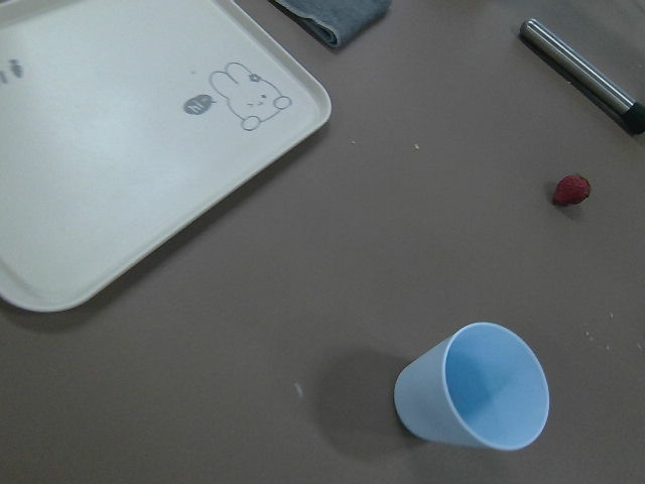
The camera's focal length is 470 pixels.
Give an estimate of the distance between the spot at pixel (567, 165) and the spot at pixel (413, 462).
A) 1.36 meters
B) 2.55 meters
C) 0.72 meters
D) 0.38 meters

D)

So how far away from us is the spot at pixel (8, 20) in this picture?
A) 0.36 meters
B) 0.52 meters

A)

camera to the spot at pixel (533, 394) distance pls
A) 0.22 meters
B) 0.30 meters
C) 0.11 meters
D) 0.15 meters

B)

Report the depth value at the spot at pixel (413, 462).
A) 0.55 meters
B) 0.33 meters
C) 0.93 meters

B)

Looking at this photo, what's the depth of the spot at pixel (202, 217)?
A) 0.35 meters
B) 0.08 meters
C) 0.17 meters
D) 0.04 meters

A)

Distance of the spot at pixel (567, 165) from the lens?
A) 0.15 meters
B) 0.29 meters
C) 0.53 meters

C)

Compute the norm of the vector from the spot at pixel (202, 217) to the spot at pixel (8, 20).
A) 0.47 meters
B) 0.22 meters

B)

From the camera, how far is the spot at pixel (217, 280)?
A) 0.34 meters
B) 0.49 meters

A)

